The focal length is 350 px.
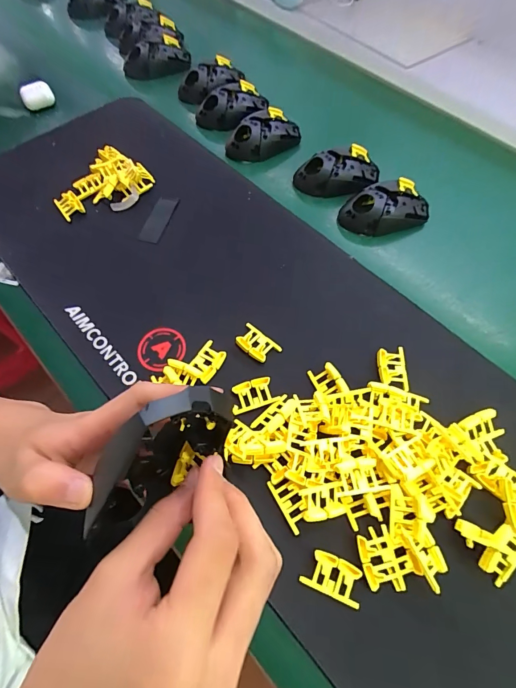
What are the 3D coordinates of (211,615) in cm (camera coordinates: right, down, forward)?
(-1.9, 11.0, 14.3)

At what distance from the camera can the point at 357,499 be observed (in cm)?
28.6

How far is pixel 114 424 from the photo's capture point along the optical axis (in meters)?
0.205

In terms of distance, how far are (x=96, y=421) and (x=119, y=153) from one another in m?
0.404

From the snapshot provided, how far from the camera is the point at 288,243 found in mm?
438

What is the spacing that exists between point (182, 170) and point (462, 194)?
41.8 cm

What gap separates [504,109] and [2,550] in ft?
3.876

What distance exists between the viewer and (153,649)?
136mm

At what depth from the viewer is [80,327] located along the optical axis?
367 mm

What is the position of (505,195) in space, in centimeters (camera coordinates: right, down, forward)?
(35.7, -21.4, 50.8)

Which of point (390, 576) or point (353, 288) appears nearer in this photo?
point (390, 576)

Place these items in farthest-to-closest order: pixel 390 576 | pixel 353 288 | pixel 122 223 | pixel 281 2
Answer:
1. pixel 281 2
2. pixel 122 223
3. pixel 353 288
4. pixel 390 576

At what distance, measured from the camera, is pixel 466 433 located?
0.304 metres

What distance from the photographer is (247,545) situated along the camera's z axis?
0.550 ft

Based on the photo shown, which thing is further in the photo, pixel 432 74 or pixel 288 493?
pixel 432 74

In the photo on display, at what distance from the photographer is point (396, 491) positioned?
281 mm

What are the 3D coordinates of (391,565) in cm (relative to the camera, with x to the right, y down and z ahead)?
(10.1, 16.7, 26.7)

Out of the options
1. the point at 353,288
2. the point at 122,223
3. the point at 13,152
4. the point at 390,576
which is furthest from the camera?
the point at 13,152

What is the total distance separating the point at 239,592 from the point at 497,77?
1.023m

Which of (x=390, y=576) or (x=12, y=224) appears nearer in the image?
(x=390, y=576)

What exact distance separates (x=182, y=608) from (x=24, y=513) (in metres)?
0.317

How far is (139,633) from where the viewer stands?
14.0 centimetres

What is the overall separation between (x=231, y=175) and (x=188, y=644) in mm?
476
